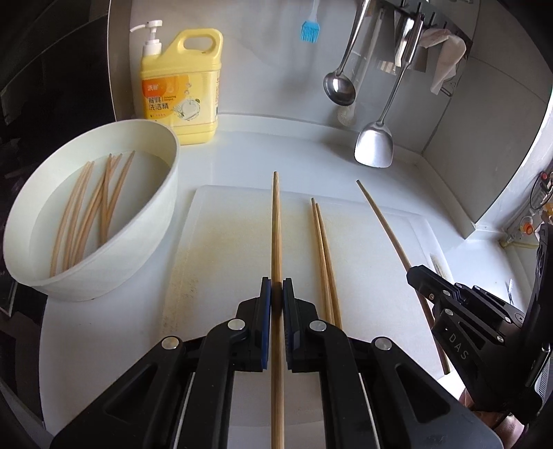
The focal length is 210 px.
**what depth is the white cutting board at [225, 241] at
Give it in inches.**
I'd estimate 8.9 inches.

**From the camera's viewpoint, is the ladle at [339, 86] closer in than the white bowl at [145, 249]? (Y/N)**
N

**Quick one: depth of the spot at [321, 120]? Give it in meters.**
0.417 meters or so.

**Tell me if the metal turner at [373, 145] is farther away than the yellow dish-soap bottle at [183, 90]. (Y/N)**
Y

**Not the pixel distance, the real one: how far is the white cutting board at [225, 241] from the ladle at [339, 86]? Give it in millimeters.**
Approximately 321 millimeters.

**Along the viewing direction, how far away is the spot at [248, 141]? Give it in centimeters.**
Maybe 38.8 centimeters.

